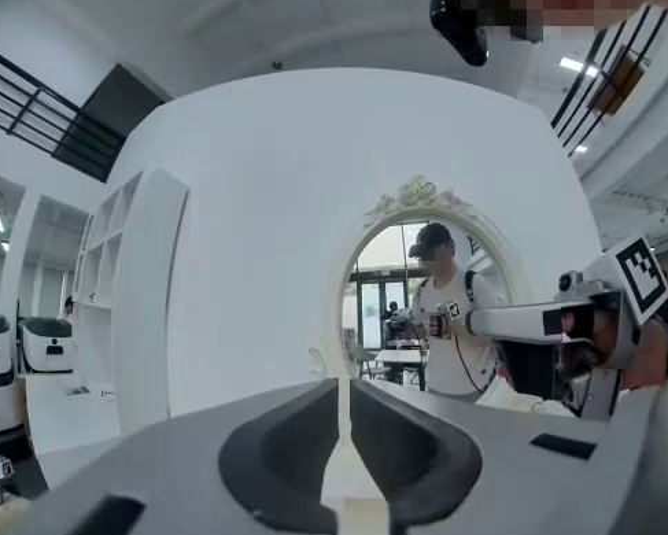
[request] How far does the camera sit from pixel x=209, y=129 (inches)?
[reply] roughly 42.9 in
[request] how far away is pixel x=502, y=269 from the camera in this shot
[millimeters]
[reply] roughly 447 mm
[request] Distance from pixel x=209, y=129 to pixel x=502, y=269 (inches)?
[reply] roughly 65.3 in
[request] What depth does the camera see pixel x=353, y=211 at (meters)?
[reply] roughly 0.644 m
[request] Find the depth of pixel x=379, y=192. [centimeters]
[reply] roughly 63.2 cm
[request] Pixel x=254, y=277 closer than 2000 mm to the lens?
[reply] yes
